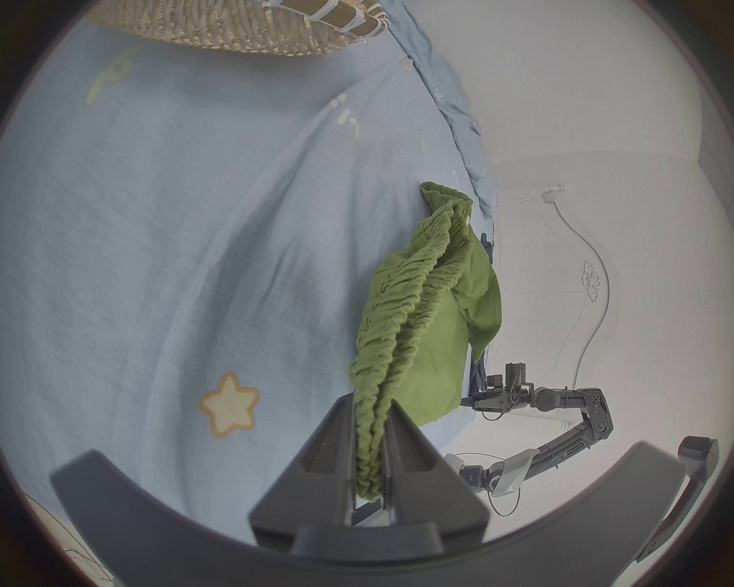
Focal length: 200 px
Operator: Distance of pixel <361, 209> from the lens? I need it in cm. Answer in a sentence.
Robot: The camera sees pixel <361, 209> at a depth of 17 centimeters.
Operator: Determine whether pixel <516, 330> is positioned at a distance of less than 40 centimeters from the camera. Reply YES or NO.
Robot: NO
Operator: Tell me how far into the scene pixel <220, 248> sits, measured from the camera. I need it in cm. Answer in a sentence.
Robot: Pixel <220, 248> appears at a camera distance of 9 centimeters.
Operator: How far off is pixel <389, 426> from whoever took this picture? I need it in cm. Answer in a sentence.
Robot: Pixel <389, 426> appears at a camera distance of 6 centimeters.
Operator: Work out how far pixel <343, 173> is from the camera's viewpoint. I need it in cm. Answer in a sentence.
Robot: Relative to the camera, pixel <343, 173> sits at a depth of 15 centimeters.
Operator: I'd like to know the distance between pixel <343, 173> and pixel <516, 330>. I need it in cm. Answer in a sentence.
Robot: The distance of pixel <343, 173> from pixel <516, 330> is about 107 centimeters.
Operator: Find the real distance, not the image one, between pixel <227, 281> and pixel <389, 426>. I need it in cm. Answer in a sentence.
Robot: The real-world distance between pixel <227, 281> and pixel <389, 426> is approximately 10 centimeters.
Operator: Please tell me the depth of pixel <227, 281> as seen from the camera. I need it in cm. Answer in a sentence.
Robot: In this image, the depth of pixel <227, 281> is roughly 9 centimeters.
